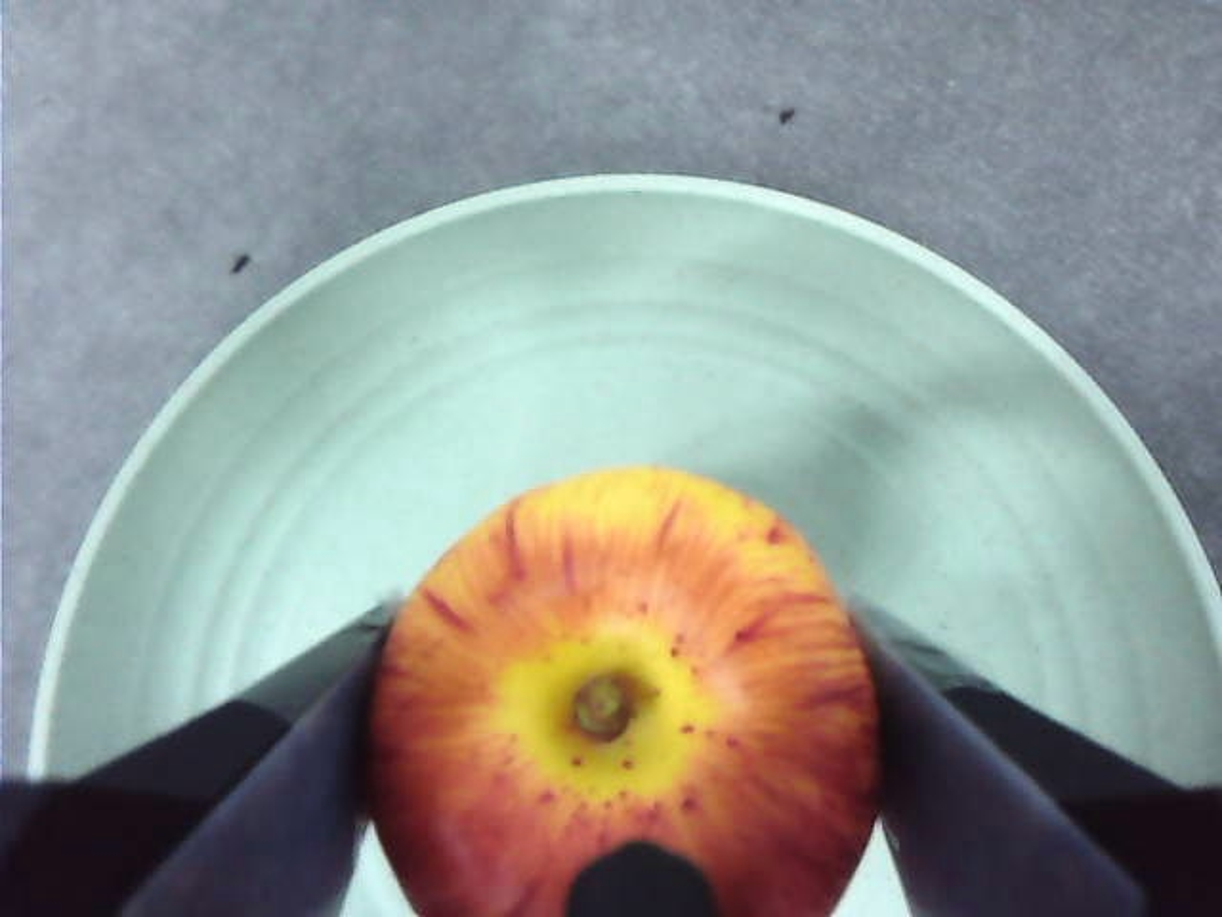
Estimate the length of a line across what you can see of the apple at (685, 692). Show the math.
True size ≈ 6.1 cm
Opposite edges: (375, 692), (873, 692)
Apparent size = 873 - 375 = 498 px
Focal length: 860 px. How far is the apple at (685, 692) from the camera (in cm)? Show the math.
Distance from the camera = focal length * true size / apparent size = 860 * 6.1 / 498 = 10.5 cm
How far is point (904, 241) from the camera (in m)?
0.156
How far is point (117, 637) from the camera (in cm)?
16.2
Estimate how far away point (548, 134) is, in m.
0.191
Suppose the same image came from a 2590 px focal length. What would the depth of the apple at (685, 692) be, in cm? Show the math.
Distance from the camera = focal length * true size / apparent size = 2590 * 6.1 / 498 = 31.7 cm
